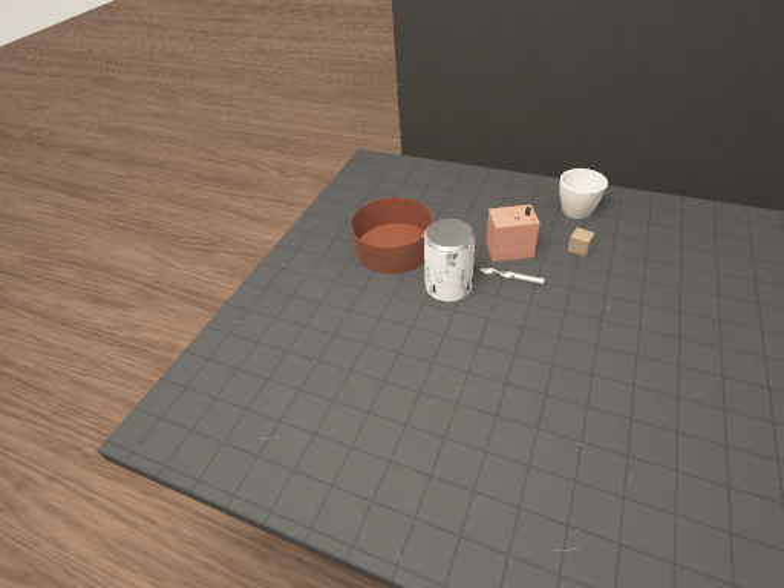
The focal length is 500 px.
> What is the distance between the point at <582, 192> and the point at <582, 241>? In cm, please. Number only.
9.5
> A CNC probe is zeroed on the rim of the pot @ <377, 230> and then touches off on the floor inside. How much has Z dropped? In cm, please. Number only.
5.5
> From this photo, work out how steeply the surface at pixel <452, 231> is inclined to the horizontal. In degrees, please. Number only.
0
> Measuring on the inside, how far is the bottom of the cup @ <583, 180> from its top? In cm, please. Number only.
6.0
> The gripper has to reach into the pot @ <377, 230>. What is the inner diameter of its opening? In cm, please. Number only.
13.6
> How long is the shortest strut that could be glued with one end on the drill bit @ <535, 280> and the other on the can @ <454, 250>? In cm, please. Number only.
2.1
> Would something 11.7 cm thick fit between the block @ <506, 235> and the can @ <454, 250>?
No.
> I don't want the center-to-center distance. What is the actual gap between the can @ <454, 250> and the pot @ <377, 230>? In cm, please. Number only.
3.0
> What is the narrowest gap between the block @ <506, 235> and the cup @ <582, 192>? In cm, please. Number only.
8.8
